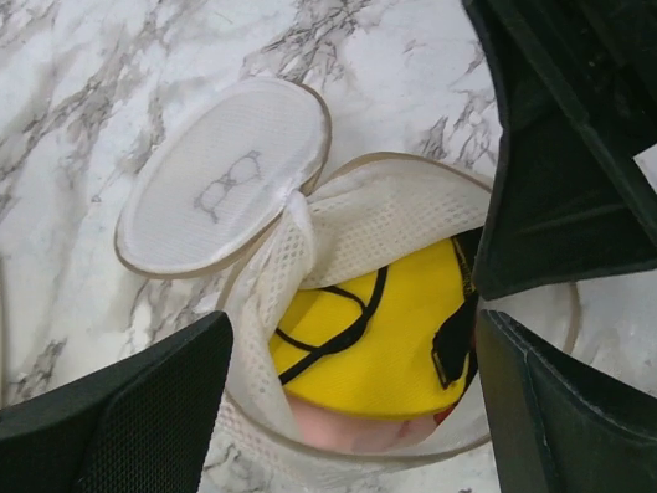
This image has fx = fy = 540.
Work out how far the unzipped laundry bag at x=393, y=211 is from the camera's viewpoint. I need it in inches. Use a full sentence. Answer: The unzipped laundry bag at x=393, y=211 sits 10.7 inches from the camera.
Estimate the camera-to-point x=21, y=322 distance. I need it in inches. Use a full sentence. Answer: Seen from the camera, point x=21, y=322 lies at a depth of 15.6 inches.
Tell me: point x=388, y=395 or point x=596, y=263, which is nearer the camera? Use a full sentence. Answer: Of point x=388, y=395 and point x=596, y=263, nearest the camera position is point x=596, y=263.
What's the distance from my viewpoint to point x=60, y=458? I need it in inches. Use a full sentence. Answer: The distance from the camera to point x=60, y=458 is 2.8 inches.
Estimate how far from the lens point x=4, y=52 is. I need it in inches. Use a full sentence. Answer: In camera coordinates, point x=4, y=52 has a depth of 18.8 inches.
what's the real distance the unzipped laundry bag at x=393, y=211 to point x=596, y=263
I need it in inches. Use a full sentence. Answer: In the real scene, the unzipped laundry bag at x=393, y=211 and point x=596, y=263 are separated by 4.4 inches, point to point.
